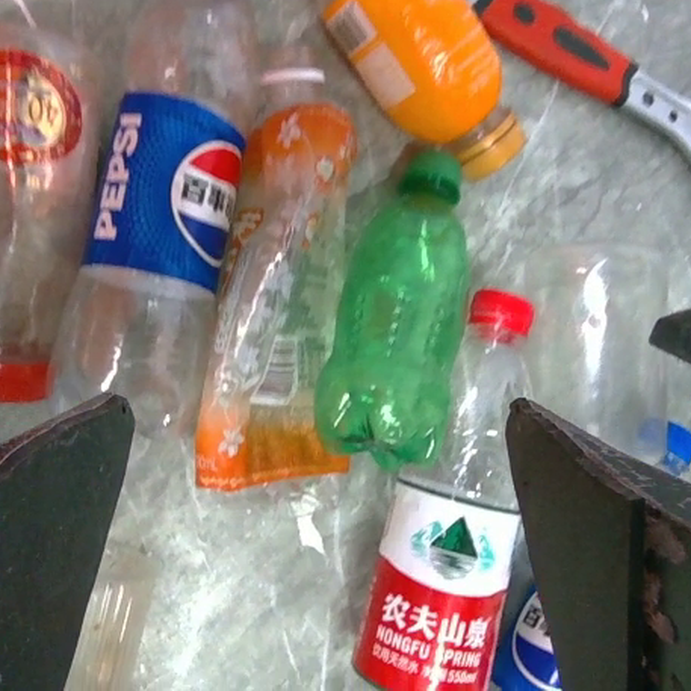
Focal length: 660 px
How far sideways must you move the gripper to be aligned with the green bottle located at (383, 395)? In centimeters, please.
Right: 2.2 cm.
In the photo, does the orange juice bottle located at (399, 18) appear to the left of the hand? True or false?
False.
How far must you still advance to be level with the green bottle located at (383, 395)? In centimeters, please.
About 6.8 cm.
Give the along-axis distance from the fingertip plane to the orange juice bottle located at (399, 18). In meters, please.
About 0.216 m.
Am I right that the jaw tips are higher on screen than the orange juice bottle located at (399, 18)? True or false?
False.
